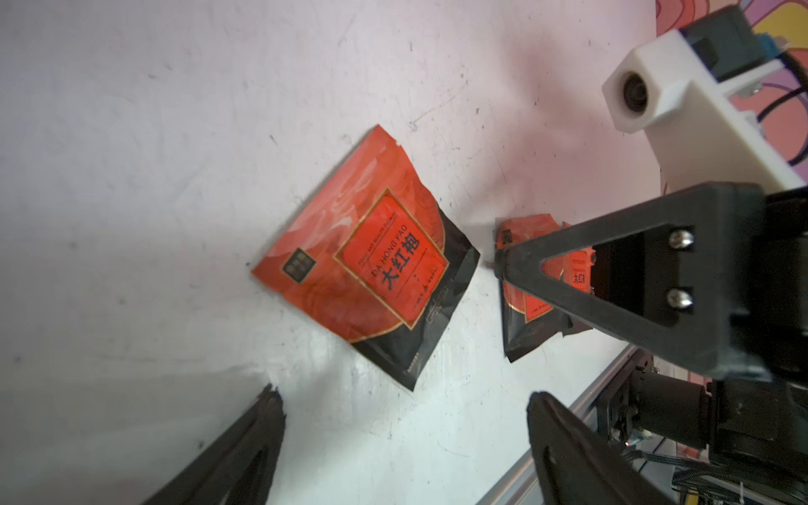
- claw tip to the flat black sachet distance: 2 in
